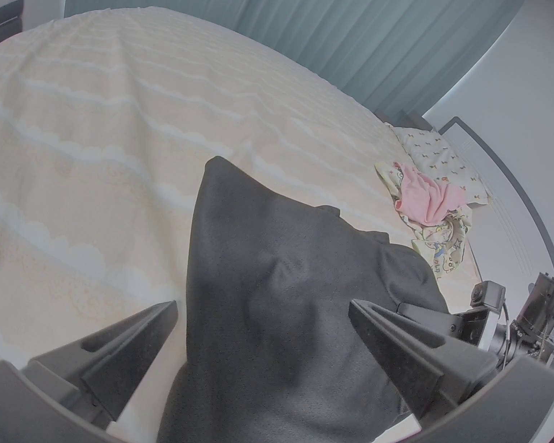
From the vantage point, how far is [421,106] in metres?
1.258

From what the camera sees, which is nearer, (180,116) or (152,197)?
(152,197)

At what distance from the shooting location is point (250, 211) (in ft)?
0.467

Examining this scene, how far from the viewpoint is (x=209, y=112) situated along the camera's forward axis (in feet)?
0.679

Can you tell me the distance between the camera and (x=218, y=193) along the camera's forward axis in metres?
0.135

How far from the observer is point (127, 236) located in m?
0.100

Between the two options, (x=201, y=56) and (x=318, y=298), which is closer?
(x=318, y=298)

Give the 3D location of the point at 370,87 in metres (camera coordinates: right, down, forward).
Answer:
(0.761, -1.042, 1.193)

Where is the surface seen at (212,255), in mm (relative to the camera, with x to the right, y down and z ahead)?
(-41, 22, 114)

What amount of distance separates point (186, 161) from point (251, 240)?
0.314 feet

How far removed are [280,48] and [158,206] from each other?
4.861 ft

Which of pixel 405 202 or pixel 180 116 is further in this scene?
pixel 405 202

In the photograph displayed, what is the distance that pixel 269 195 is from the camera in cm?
16.0

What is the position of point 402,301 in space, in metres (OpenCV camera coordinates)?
(0.143, 0.091, 0.182)

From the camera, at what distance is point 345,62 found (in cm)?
104.8

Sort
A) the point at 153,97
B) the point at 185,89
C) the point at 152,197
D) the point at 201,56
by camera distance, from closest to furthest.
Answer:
the point at 152,197 → the point at 153,97 → the point at 185,89 → the point at 201,56

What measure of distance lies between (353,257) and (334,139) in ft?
0.968

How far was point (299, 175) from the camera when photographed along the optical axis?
0.758 ft

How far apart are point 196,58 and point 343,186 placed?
389 mm

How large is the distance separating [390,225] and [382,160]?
28.2 cm

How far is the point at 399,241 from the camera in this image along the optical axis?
299 mm

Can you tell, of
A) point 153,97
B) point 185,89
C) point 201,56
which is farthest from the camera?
point 201,56
